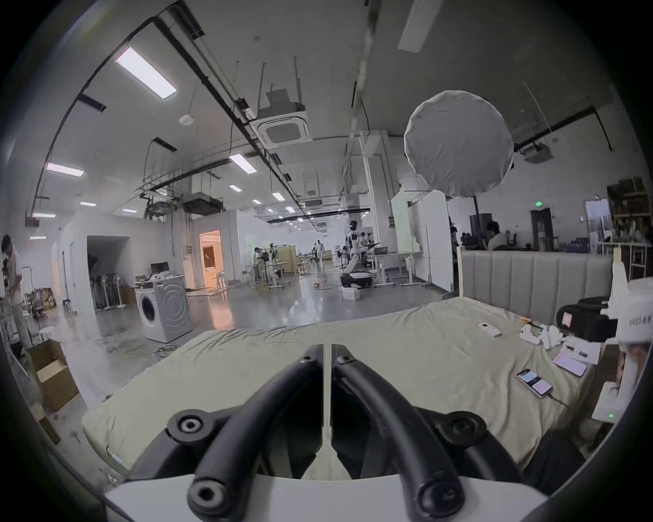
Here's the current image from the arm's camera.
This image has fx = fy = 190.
- Let me know the depth of the spot at pixel (355, 284). (Unit: m) No need to be exact. Return JSON.
- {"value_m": 4.2}
- Let me know the depth of the spot at pixel (363, 341). (Unit: m) No need to be exact. Return JSON.
- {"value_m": 0.9}
- Let me know the depth of the spot at pixel (292, 293). (Unit: m) No need to be exact. Return JSON.
- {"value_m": 4.7}
- Let me know the depth of the spot at pixel (396, 183). (Unit: m) No need to be exact. Return JSON.
- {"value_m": 5.8}
- Let me know the depth of the spot at pixel (384, 211). (Unit: m) No need to be exact. Return JSON.
- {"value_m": 5.9}
- Let me know the depth of the spot at pixel (293, 185). (Unit: m) No need to be exact. Return JSON.
- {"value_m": 7.7}
- what is distance of the spot at pixel (429, 210) to the camera
(Unit: m) No need to be exact. Return JSON.
- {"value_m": 3.2}
